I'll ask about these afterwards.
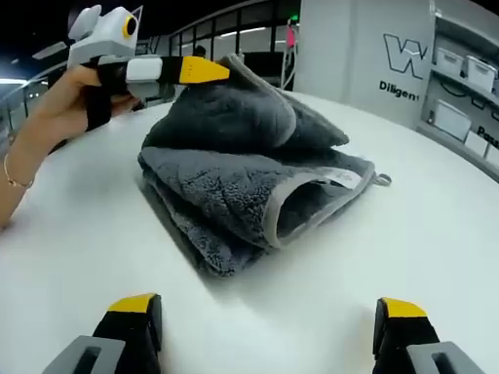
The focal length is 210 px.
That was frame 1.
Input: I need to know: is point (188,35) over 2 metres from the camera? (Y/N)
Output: Y
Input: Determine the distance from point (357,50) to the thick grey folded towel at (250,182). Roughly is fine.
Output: It's about 2.72 metres.
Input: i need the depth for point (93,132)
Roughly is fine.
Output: Close to 0.48 metres.
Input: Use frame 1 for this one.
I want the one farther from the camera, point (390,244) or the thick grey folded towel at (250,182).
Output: The more distant is point (390,244).
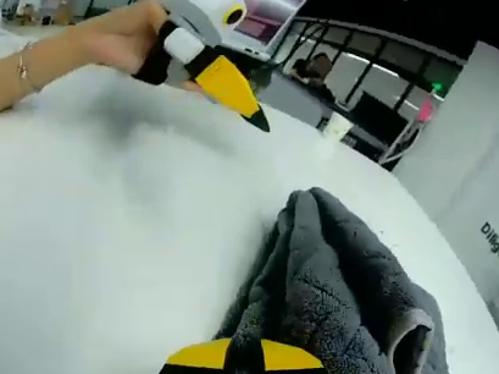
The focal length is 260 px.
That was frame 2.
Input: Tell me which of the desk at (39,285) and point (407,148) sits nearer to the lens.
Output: Going with the desk at (39,285).
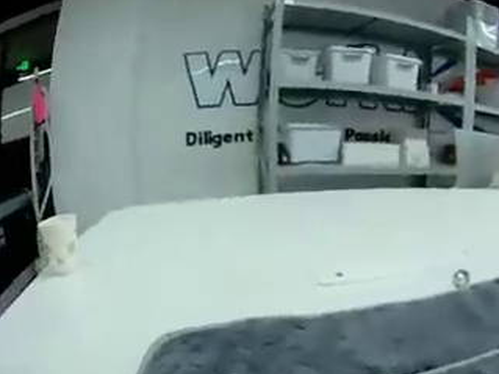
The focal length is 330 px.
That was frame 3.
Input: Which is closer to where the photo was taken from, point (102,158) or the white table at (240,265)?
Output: Looks like the white table at (240,265).
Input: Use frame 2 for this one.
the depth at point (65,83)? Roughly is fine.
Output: Roughly 0.31 metres from the viewpoint.
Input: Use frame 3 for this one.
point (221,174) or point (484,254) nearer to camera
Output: Point (484,254), by the look of it.
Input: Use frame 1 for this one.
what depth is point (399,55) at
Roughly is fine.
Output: Estimated at 1.50 metres.
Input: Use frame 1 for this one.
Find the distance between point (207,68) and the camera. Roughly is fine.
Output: The depth is 0.17 metres.
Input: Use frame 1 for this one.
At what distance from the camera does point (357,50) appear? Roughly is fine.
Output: That's 1.84 metres.
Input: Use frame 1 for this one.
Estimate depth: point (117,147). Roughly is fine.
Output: It's roughly 0.35 metres from the lens.
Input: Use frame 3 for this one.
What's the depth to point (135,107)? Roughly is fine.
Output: About 2.35 metres.
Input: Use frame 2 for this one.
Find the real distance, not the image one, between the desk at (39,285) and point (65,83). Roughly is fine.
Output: About 0.35 metres.
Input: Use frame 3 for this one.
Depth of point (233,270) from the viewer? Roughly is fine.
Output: Around 0.44 metres.
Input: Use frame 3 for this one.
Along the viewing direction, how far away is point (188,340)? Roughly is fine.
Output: Close to 0.27 metres.
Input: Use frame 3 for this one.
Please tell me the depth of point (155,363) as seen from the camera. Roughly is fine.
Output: Around 0.24 metres.
